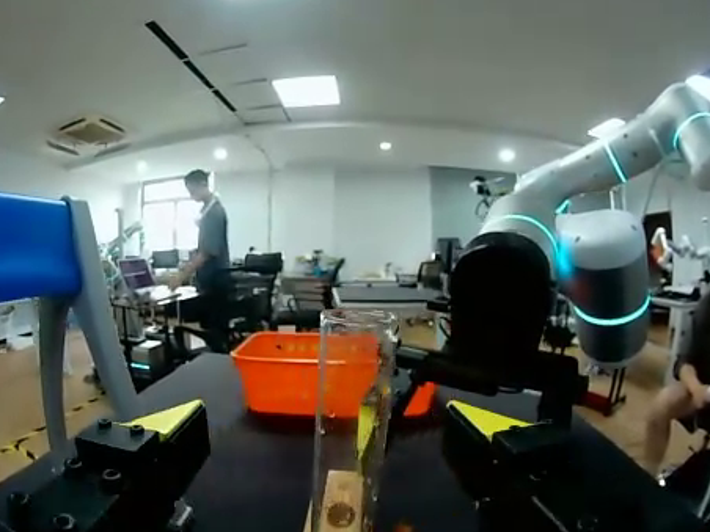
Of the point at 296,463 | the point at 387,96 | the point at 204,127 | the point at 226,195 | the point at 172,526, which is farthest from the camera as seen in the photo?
the point at 226,195

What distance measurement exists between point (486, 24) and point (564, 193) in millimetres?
2117

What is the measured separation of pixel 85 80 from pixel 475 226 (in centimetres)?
565.9

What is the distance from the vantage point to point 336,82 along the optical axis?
9.335 ft

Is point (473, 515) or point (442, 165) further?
point (442, 165)

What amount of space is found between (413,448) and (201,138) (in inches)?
167.10

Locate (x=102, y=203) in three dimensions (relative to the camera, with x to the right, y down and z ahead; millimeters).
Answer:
(-4220, -1148, 4404)

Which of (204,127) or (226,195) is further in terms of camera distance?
(226,195)

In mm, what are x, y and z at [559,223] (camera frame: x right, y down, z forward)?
(236, -51, 330)

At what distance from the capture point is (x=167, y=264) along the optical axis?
206.17 inches

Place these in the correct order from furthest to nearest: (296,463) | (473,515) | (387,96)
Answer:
(387,96) > (296,463) > (473,515)

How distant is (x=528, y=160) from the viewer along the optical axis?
4553 mm

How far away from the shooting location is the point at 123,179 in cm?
476.0

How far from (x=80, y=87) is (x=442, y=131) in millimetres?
3981

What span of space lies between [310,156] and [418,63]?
2651mm

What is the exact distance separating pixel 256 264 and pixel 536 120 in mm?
3525

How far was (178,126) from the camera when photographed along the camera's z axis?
133.70 inches

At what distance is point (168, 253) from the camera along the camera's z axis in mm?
5248

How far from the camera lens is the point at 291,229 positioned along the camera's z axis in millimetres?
5188

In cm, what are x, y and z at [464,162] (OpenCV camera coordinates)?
(177.1, -167.0, 500.4)

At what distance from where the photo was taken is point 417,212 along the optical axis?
17.366 ft

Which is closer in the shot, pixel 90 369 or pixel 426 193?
pixel 90 369

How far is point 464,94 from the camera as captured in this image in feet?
9.84
